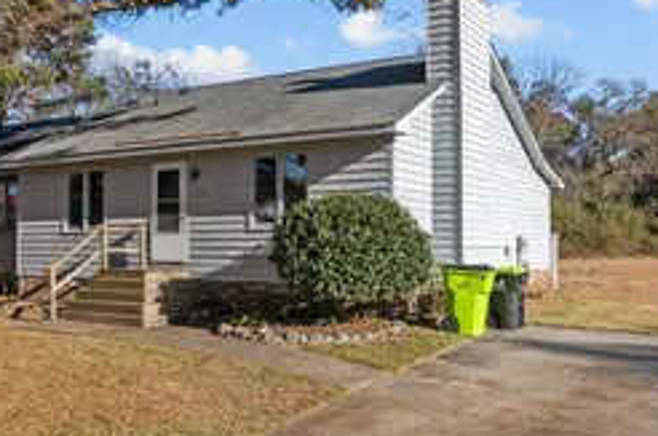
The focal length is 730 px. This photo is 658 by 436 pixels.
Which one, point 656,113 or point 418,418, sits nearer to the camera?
point 418,418

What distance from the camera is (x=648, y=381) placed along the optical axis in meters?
7.99

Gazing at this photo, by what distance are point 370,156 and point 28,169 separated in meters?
8.31

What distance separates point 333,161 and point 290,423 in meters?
6.60

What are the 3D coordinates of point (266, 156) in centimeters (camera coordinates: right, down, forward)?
(-111, -110, 1292)

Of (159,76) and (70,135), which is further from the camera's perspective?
(159,76)

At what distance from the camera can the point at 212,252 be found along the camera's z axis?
43.4 feet

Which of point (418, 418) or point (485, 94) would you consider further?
point (485, 94)

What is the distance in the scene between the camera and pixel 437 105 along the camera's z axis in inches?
521

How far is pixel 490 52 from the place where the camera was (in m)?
14.8

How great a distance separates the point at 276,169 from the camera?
42.1 feet

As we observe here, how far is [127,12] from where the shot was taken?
12.7 meters

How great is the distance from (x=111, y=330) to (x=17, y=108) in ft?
84.9

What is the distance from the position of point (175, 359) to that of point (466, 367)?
3.58m

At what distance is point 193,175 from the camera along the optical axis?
13638 millimetres

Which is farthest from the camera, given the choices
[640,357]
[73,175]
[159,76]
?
[159,76]

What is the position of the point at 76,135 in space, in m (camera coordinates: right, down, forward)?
(-5.82, -1.91, 16.79)

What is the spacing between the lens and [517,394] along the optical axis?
7.37m

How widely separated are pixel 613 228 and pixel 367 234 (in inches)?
1394

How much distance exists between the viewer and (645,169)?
4758cm

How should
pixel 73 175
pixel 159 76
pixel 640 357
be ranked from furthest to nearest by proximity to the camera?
pixel 159 76 → pixel 73 175 → pixel 640 357

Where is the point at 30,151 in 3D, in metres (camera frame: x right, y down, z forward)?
(-6.72, -1.51, 16.44)

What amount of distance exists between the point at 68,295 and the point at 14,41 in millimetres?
4765
